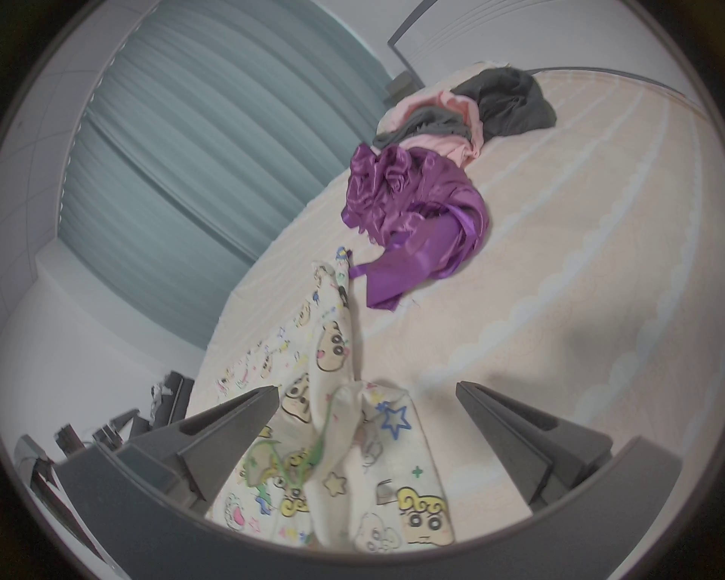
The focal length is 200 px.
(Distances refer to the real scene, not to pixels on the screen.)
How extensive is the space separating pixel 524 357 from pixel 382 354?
11.8cm

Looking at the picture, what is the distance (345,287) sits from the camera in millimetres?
261

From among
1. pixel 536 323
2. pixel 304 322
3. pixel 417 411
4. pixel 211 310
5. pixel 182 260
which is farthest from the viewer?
pixel 211 310

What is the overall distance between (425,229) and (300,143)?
1.399 metres

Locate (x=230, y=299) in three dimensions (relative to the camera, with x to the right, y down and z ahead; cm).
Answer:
(-90.5, 6.1, 119.0)

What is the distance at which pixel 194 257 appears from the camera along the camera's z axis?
1347 millimetres

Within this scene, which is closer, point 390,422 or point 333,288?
point 390,422

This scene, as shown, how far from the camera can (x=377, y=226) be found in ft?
0.861

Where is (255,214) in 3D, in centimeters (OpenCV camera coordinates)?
(-79.5, -57.0, 130.3)

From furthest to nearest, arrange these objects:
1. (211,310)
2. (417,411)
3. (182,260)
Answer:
(211,310)
(182,260)
(417,411)

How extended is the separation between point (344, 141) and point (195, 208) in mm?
1216

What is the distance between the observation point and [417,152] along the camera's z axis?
0.234 m

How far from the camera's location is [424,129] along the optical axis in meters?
0.240

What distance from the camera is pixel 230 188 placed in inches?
45.09

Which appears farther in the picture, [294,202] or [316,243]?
[294,202]

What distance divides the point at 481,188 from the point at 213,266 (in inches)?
74.36

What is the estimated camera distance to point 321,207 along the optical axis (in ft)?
2.509

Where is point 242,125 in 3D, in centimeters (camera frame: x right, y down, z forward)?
(-78.7, -109.3, 92.2)

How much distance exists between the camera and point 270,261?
2.756 feet

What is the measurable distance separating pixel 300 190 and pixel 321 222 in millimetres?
887

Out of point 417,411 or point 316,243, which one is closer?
point 417,411

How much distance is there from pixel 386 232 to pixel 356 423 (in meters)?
0.212

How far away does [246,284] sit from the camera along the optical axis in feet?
3.254
